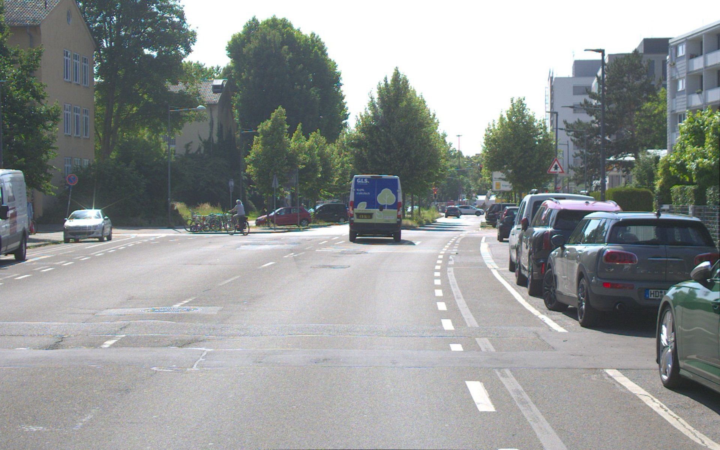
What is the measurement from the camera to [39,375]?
423 inches

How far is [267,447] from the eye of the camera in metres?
7.73

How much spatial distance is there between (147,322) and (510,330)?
429 centimetres

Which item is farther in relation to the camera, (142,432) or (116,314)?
(116,314)

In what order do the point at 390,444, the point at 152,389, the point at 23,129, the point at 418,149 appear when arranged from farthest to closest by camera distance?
1. the point at 418,149
2. the point at 23,129
3. the point at 152,389
4. the point at 390,444

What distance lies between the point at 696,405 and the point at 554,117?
71.2 meters

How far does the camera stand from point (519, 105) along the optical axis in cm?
7961

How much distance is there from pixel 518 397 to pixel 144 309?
8428 mm

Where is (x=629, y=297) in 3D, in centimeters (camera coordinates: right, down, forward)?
(326, 93, 1545)

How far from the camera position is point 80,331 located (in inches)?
573

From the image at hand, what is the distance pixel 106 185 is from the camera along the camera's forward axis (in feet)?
262

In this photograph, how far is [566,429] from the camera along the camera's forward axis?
861 centimetres

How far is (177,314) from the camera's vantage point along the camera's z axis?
16.5 m

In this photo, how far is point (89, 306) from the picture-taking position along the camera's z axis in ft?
58.2

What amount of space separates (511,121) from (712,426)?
2805 inches

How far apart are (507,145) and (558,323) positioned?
64178 mm

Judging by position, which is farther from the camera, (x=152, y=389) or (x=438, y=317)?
(x=438, y=317)

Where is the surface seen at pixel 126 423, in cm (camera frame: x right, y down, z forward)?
(-155, 135, 863)

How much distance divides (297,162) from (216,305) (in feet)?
205

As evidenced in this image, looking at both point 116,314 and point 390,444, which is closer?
point 390,444

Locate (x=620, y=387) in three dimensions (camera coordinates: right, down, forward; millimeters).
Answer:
(2146, 1358, 10505)

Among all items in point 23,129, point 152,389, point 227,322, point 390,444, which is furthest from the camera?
point 23,129

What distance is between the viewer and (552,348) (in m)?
13.1
